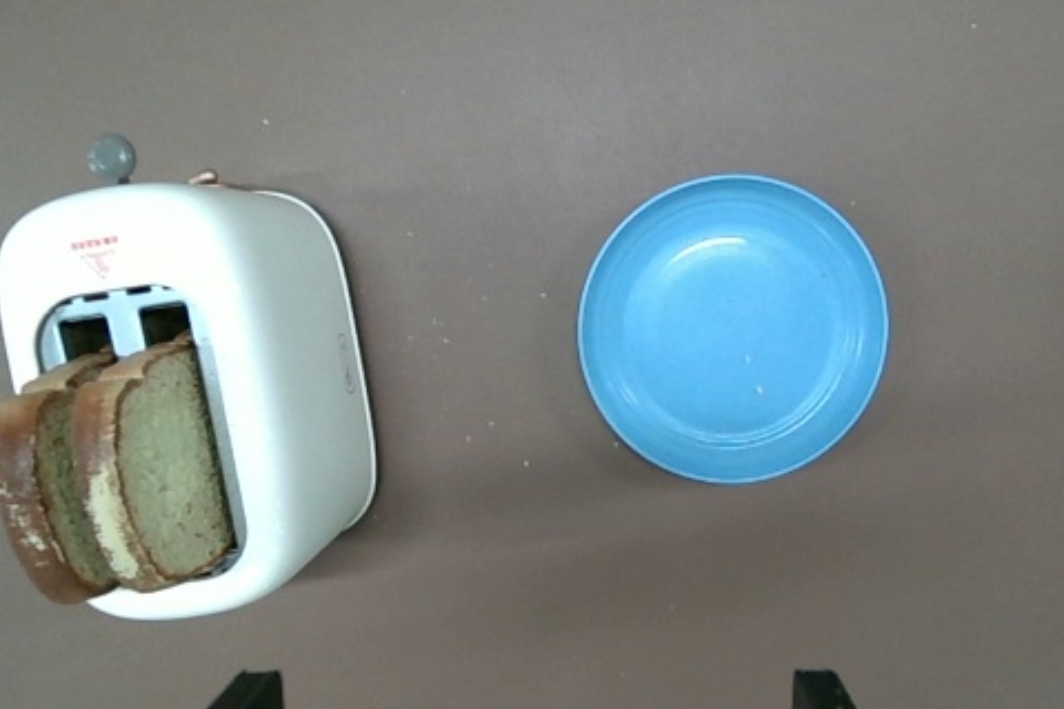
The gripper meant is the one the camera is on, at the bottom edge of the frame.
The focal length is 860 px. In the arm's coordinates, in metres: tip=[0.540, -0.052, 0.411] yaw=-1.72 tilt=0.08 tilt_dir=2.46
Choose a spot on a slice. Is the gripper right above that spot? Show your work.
Slice: at (147, 454)
Going straight down, the gripper lands at: (604, 362)
Offset right in the picture ≈ -0.203 m
Offset up in the picture ≈ -0.010 m
Picture right, in the arm's axes = (cos(yaw), sin(yaw)) = (cos(-1.72), sin(-1.72)) = (-0.149, -0.989)
Picture up, in the arm's axes = (-sin(yaw), cos(yaw)) = (0.989, -0.149)
Move = offset right × picture right + offset up × picture up = -0.203 × (-0.149, -0.989) + (-0.010) × (0.989, -0.149) = (0.020, 0.202) m
Target = tip + move = (0.540, -0.052) + (0.020, 0.202) = (0.560, 0.150) m
Length of the move = √(0.020² + 0.202²) = 0.203 m
Lined up (within 0.02 m)? 0.203 ≥ 0.02, so no
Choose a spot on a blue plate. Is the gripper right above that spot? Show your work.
Blue plate: at (734, 318)
Going straight down, the gripper lands at: (604, 362)
Offset right in the picture ≈ 0.086 m
Offset up in the picture ≈ 0.026 m
Picture right, in the arm's axes = (cos(yaw), sin(yaw)) = (cos(-1.72), sin(-1.72)) = (-0.149, -0.989)
Picture up, in the arm's axes = (-sin(yaw), cos(yaw)) = (0.989, -0.149)
Move = offset right × picture right + offset up × picture up = 0.086 × (-0.149, -0.989) + 0.026 × (0.989, -0.149) = (0.013, -0.089) m
Target = tip + move = (0.540, -0.052) + (0.013, -0.089) = (0.553, -0.141) m
Length of the move = √(0.013² + (-0.089)²) = 0.090 m
Lined up (within 0.02 m)? 0.090 ≥ 0.02, so no
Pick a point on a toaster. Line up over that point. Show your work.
Toaster: at (127, 265)
Going straight down, the gripper lands at: (604, 362)
Offset right in the picture ≈ -0.229 m
Offset up in the picture ≈ 0.074 m
Picture right, in the arm's axes = (cos(yaw), sin(yaw)) = (cos(-1.72), sin(-1.72)) = (-0.149, -0.989)
Picture up, in the arm's axes = (-sin(yaw), cos(yaw)) = (0.989, -0.149)
Move = offset right × picture right + offset up × picture up = -0.229 × (-0.149, -0.989) + 0.074 × (0.989, -0.149) = (0.107, 0.215) m
Target = tip + move = (0.540, -0.052) + (0.107, 0.215) = (0.647, 0.163) m
Length of the move = √(0.107² + 0.215²) = 0.240 m
Lined up to begin with (within 0.02 m)? 0.240 ≥ 0.02, so no
